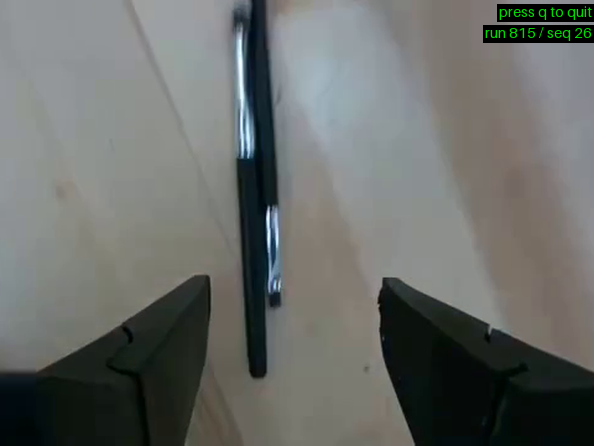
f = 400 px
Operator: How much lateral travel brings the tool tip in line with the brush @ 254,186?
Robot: left: 0.011 metres
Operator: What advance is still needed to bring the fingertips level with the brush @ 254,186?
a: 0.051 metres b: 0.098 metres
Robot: a
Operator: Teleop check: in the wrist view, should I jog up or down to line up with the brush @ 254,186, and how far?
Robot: up: 0.016 metres
